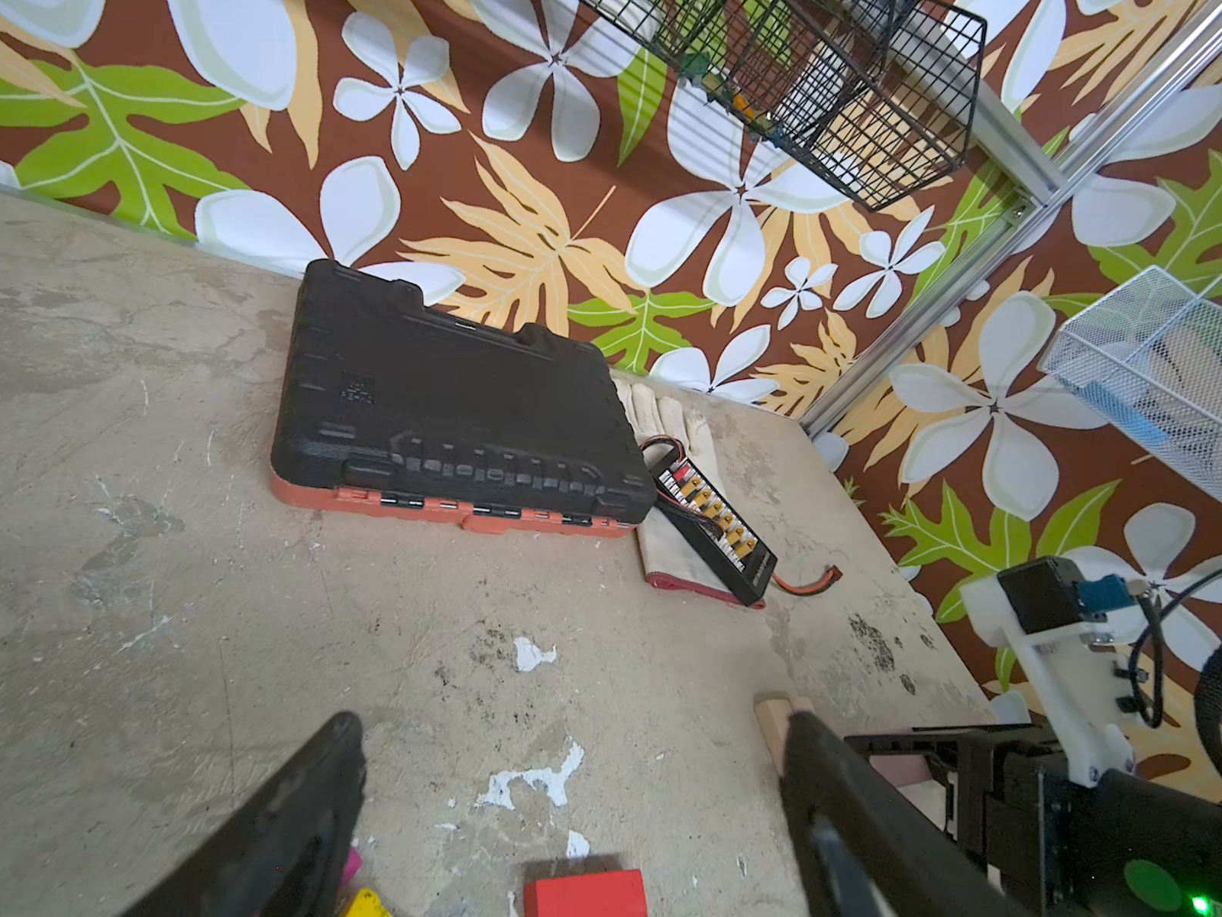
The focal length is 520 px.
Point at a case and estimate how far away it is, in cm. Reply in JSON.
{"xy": [442, 418], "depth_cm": 33.7}
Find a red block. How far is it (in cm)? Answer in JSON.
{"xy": [600, 889], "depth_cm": 24.9}
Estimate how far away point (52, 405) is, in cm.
28.3
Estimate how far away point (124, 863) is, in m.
0.192
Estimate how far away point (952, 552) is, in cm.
67.4
